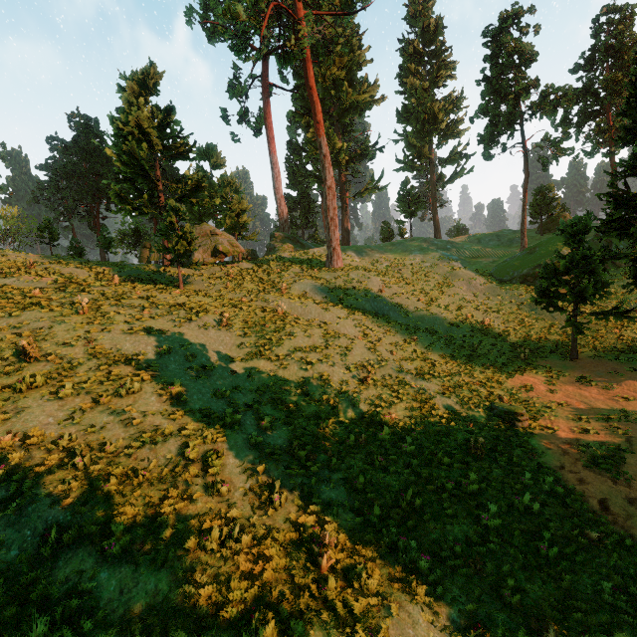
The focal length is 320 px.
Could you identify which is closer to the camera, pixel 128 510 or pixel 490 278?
pixel 128 510

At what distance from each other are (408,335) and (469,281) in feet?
44.8

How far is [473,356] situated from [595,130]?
32.9 m

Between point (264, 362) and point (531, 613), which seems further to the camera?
point (264, 362)

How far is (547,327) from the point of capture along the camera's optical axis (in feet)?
78.0

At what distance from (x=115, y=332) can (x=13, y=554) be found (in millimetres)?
8807

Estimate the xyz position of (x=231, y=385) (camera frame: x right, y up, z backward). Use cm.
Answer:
(-363, -280, -1327)

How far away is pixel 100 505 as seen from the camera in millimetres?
7004

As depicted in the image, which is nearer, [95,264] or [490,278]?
[95,264]

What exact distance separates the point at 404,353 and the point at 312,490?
12.4 metres

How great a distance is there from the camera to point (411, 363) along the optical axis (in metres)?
18.3

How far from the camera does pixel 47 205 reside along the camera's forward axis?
66.6 metres

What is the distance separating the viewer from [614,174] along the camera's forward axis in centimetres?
1762

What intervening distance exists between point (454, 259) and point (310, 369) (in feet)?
95.9

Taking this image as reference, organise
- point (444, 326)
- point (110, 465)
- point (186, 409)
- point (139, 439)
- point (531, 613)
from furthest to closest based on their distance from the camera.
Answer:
point (444, 326) > point (186, 409) > point (139, 439) > point (110, 465) > point (531, 613)

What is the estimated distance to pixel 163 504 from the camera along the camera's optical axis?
722 cm

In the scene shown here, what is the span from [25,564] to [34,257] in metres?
31.7

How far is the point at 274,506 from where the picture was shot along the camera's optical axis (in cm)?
800

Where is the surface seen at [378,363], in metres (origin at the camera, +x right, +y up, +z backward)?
(3.28, -2.47, -17.38)

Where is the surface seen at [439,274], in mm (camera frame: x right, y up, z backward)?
(12601, 4615, -33188)

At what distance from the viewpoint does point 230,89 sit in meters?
48.5

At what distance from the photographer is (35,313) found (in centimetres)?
1373

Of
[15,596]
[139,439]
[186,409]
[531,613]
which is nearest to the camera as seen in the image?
[15,596]
